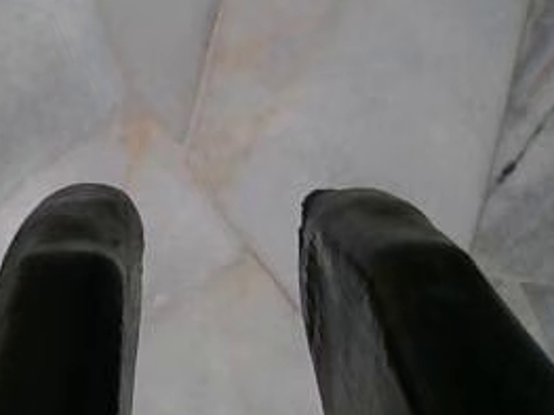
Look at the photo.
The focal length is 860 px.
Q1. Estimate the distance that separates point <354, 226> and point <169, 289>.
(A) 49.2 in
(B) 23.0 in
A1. B

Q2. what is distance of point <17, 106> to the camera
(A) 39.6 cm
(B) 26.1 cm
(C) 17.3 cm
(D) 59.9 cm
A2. D

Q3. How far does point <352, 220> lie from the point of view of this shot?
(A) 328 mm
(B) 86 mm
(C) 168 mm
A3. B

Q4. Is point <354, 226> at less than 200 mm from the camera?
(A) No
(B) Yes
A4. B

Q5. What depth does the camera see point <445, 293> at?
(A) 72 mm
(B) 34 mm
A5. A

